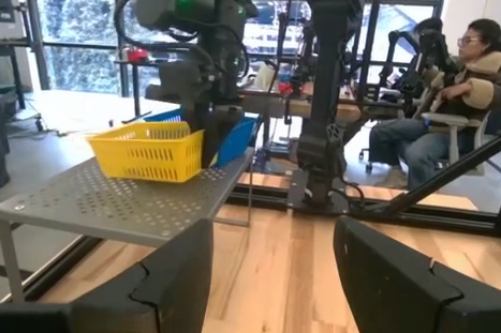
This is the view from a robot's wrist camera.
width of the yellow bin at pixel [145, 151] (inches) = 5.4
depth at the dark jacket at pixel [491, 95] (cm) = 194.2
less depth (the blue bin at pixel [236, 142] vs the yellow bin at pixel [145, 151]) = yellow bin
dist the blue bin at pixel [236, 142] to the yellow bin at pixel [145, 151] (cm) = 15.6
